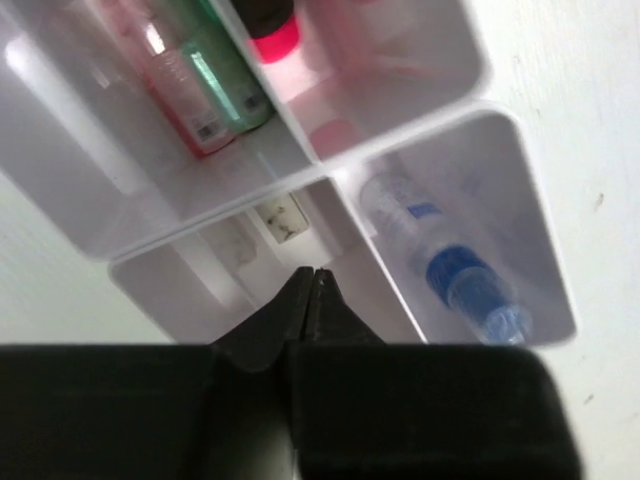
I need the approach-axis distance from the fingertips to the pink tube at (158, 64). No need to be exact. 10 cm
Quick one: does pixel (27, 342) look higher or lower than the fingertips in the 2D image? lower
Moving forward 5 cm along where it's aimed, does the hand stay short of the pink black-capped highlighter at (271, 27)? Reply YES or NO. YES
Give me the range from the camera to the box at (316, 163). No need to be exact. 12 cm
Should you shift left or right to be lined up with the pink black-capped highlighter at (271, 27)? left
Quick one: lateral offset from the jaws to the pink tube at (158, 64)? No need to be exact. 7 cm to the left
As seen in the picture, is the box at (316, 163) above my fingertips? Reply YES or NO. YES
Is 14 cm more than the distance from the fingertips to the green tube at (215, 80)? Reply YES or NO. YES
